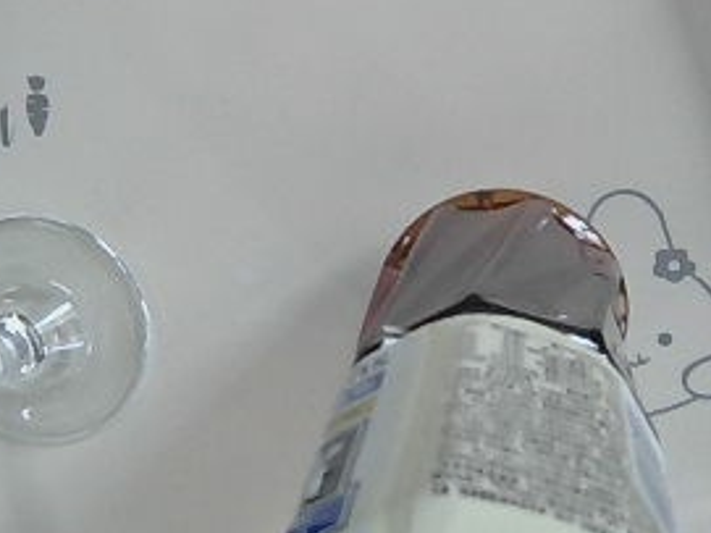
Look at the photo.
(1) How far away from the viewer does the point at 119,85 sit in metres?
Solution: About 0.342 m.
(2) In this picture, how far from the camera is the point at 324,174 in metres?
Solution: About 0.338 m.
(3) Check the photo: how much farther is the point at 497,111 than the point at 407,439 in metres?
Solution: About 0.150 m.
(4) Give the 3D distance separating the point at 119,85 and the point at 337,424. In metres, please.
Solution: About 0.172 m.
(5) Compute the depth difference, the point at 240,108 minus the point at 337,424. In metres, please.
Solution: About 0.136 m.
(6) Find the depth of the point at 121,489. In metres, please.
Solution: About 0.370 m.
